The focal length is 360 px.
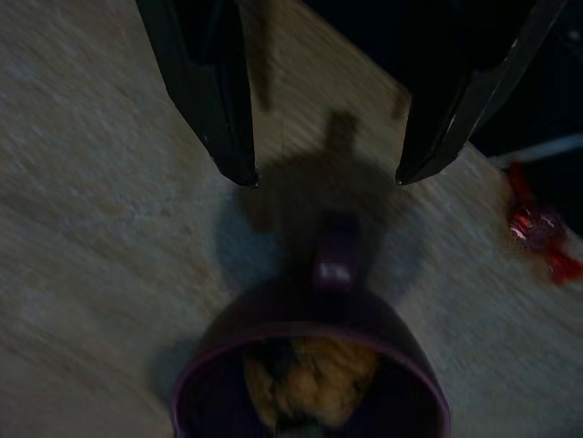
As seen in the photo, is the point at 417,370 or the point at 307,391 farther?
the point at 307,391

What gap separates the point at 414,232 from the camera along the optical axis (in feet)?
0.57

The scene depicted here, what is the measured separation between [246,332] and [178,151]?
3.20 inches

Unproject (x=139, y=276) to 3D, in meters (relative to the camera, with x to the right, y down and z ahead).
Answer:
(-0.078, 0.025, 0.182)

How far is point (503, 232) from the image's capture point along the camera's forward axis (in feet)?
0.56

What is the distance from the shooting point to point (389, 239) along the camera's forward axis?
0.571 feet

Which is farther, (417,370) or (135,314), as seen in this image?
(135,314)

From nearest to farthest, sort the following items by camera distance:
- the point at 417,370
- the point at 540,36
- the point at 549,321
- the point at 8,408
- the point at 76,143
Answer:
the point at 540,36 < the point at 417,370 < the point at 76,143 < the point at 549,321 < the point at 8,408

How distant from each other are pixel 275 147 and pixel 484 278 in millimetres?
124

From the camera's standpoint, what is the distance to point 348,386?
17.2 centimetres

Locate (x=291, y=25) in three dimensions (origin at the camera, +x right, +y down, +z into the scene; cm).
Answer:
(-0.1, -7.5, 13.4)

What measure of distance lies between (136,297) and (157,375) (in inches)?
2.34

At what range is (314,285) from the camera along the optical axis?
0.17 meters

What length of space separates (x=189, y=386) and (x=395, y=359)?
90 mm

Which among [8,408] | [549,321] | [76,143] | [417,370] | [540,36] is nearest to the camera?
[540,36]

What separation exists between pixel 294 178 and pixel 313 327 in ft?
0.23

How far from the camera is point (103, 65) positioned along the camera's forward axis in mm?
139

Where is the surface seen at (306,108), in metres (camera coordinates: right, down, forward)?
(0.005, -0.049, 0.150)

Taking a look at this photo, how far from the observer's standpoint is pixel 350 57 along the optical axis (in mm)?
139

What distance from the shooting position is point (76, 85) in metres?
0.14

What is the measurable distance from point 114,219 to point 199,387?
0.310ft

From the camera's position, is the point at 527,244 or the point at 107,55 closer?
the point at 107,55

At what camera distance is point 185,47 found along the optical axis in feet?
0.21
